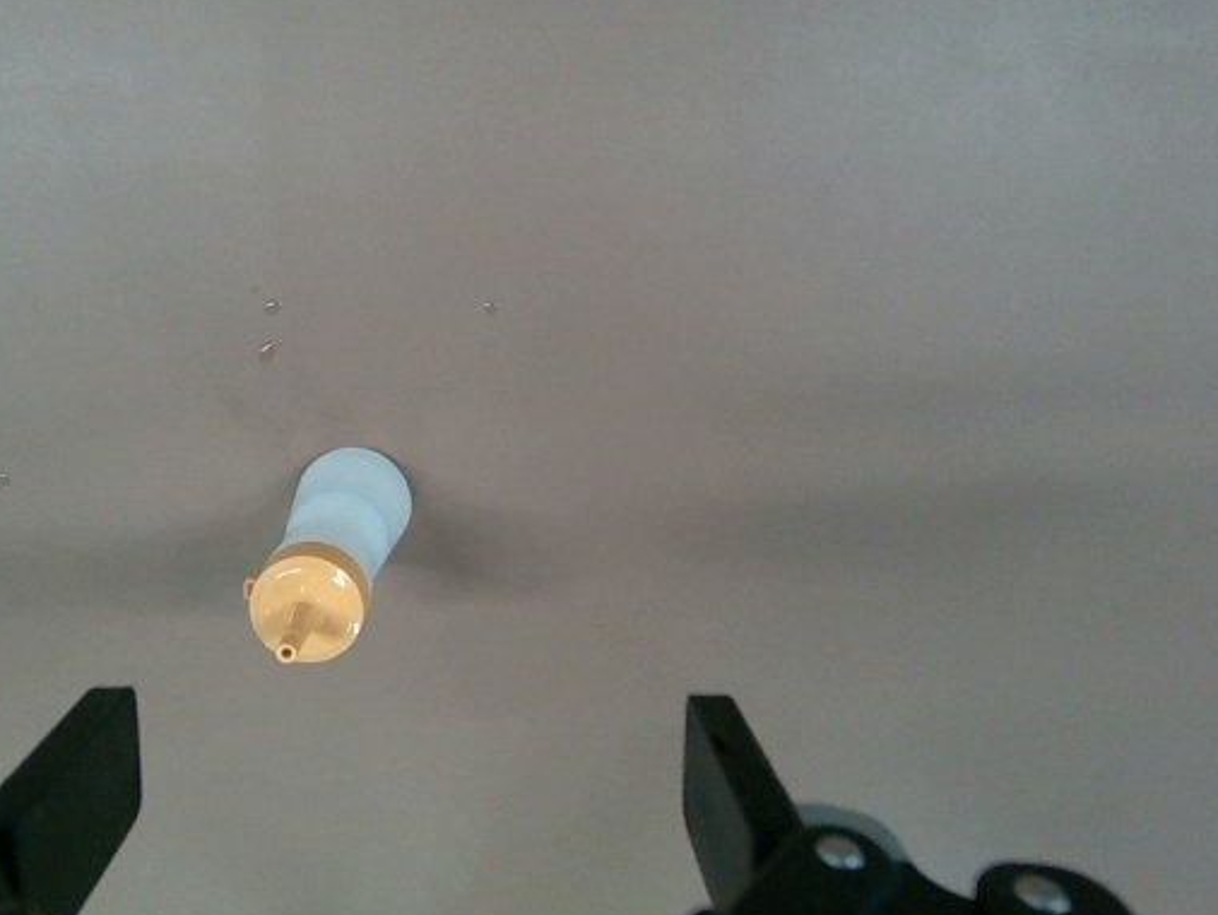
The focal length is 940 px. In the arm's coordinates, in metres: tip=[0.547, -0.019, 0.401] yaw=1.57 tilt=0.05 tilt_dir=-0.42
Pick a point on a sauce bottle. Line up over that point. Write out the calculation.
Sauce bottle: pixel (326, 564)
Where the gripper would land: (469, 364)
Offset right in the image: about -0.061 m
Offset up in the image: about -0.064 m
Image right, in the arm's axes = (cos(yaw), sin(yaw)) = (cos(1.57), sin(1.57)) = (0.001, 1.000)
Image up, in the arm's axes = (-sin(yaw), cos(yaw)) = (-1.000, 0.001)
Move = offset right * image right + offset up * image up = -0.061 * (0.001, 1.000) + (-0.064) * (-1.000, 0.001) = (0.064, -0.061) m
Target = tip + move = (0.547, -0.019) + (0.064, -0.061) = (0.611, -0.080) m
Length of the move = sqrt(0.064^2 + (-0.061)^2) = 0.088 m
Already lined up (within 0.02 m)? 0.088 >= 0.02, so no
